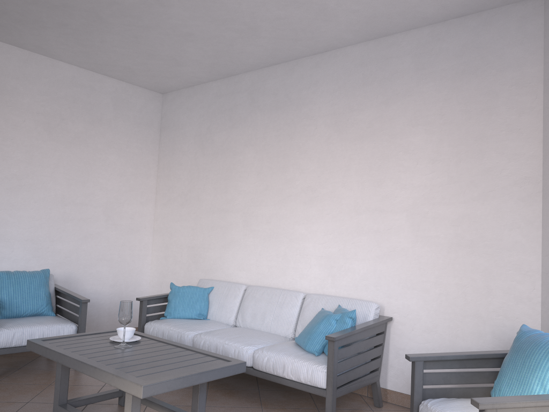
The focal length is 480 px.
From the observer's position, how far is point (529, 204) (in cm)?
311

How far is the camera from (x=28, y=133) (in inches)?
182

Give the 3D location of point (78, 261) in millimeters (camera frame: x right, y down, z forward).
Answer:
(-2062, 582, 4989)

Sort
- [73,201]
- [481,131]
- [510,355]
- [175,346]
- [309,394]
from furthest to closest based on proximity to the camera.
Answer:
[73,201], [309,394], [481,131], [175,346], [510,355]

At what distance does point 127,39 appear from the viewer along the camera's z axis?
423 centimetres

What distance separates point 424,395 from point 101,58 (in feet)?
13.6

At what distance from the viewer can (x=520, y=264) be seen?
3116mm

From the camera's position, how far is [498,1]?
10.7ft

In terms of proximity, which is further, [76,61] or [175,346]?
[76,61]

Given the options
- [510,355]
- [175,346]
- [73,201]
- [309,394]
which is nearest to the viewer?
[510,355]

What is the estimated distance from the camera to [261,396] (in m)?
3.62

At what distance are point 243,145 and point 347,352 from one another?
2.46m

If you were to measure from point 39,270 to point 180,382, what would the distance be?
295cm

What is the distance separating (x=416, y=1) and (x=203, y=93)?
8.80 feet

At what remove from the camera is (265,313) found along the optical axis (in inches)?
161

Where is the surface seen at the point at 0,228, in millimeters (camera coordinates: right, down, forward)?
(-2549, 207, 4419)

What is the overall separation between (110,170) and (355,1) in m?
3.24

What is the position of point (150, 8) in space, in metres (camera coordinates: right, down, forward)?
(-0.94, -1.51, 3.63)

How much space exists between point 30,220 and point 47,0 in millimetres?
2095

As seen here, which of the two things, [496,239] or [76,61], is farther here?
[76,61]

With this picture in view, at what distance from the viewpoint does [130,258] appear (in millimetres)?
5464

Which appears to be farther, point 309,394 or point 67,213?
point 67,213

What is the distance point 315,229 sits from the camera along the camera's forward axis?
4.19 m
